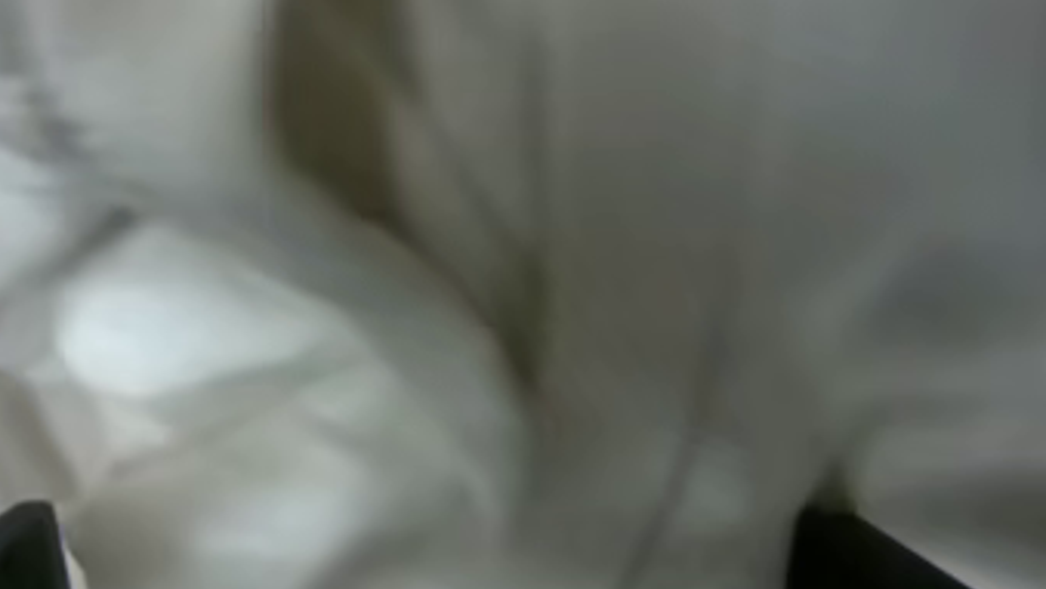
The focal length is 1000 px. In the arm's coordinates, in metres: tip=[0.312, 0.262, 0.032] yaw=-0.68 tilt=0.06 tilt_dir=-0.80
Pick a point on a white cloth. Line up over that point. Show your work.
White cloth: pixel (492, 192)
Spot straight below the gripper: (440, 444)
Error right in the image: about 0.005 m
Error up in the image: about 0.027 m
Image right, in the arm's axes = (cos(yaw), sin(yaw)) = (cos(-0.68), sin(-0.68)) = (0.778, -0.629)
Image up, in the arm's axes = (-sin(yaw), cos(yaw)) = (0.629, 0.778)
Move = error right * image right + error up * image up = 0.005 * (0.778, -0.629) + 0.027 * (0.629, 0.778) = (0.021, 0.018) m
New position = tip + move = (0.312, 0.262) + (0.021, 0.018) = (0.333, 0.280) m
Length of the move = sqrt(0.021^2 + 0.018^2) = 0.028 m
Lined up before the move (within 0.02 m)? 0.028 >= 0.02, so no
